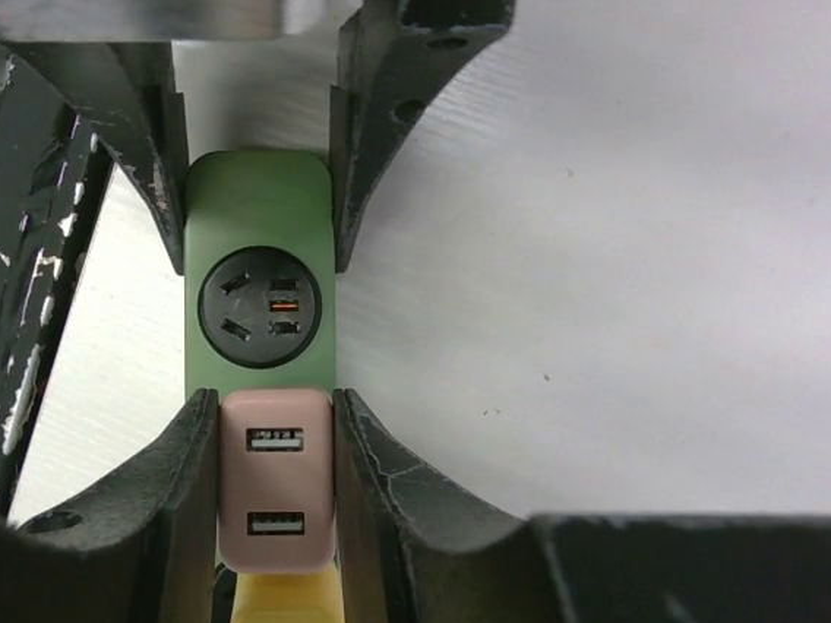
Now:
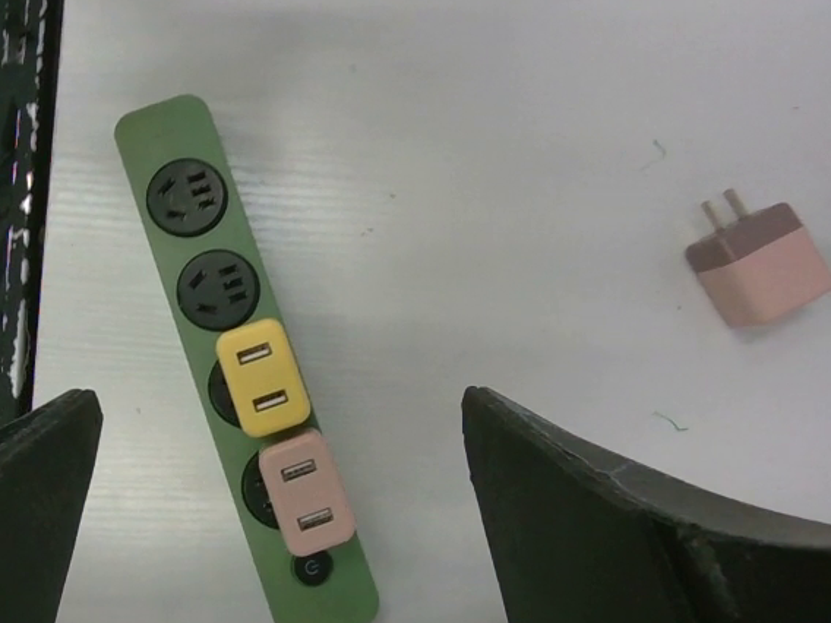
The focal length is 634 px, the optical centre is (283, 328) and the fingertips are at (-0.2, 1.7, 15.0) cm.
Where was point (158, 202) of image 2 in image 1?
[217, 301]
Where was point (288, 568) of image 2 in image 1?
out of view
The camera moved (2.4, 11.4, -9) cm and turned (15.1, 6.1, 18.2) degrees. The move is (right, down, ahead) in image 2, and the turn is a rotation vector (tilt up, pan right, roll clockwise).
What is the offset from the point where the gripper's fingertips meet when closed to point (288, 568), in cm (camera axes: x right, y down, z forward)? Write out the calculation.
In image 1: out of view, so can't triangulate
Estimated depth ~ 26.6 cm
Right of the camera = (x - centre x) * depth / focal length = (288 - 283) * 26.6 / 634 = 0.2 cm
Down from the camera = (y - centre y) * depth / focal length = (568 - 328) * 26.6 / 634 = 10.1 cm
Offset = (right, down, depth) - fingertips = (0.2, 10.1, 26.6) - (-0.2, 1.7, 15.0) = (0.4, 8.4, 11.6) cm
Between the fingers? no
